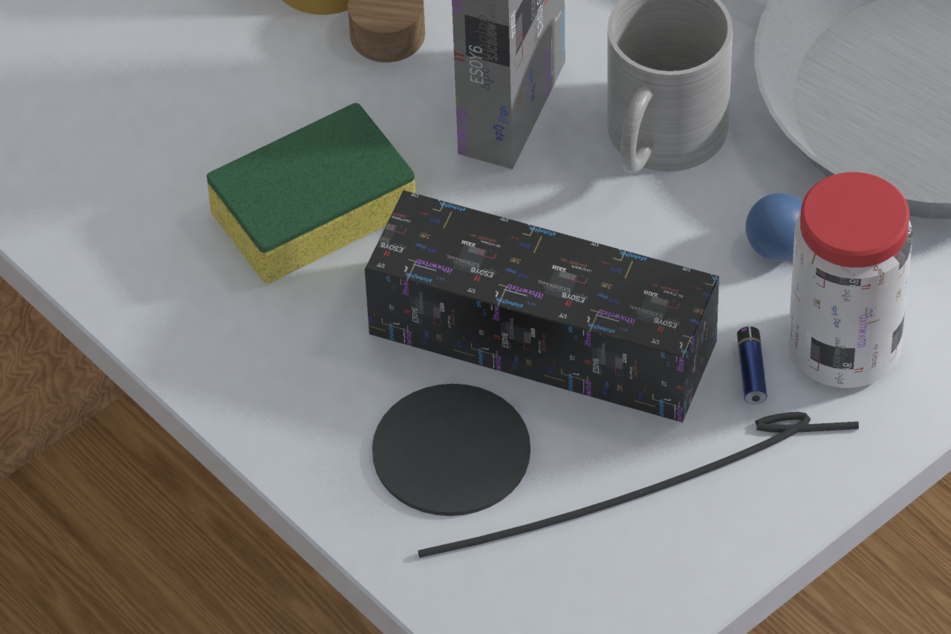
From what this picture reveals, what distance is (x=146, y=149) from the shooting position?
8.737 feet

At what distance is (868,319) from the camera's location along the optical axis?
2474 millimetres

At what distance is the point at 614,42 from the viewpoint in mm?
2585

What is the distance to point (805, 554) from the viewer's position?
2459 mm

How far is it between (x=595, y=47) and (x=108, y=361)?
0.394 meters

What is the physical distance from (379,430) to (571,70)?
0.317 m

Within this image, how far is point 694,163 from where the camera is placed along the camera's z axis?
264.1 centimetres

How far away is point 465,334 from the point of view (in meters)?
2.529

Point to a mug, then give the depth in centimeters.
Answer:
(668, 82), 257.3 centimeters

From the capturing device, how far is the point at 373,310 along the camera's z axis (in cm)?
254.5

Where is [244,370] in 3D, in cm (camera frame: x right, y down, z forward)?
(-14.3, 3.3, 255.2)

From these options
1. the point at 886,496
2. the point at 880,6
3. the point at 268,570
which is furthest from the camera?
the point at 268,570

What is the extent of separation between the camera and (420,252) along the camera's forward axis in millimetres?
2520

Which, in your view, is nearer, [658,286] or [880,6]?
[658,286]

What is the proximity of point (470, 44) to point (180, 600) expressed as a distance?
99.2cm

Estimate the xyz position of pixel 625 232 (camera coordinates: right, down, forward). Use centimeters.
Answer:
(9.5, -5.3, 261.2)

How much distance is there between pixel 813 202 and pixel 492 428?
0.243 metres
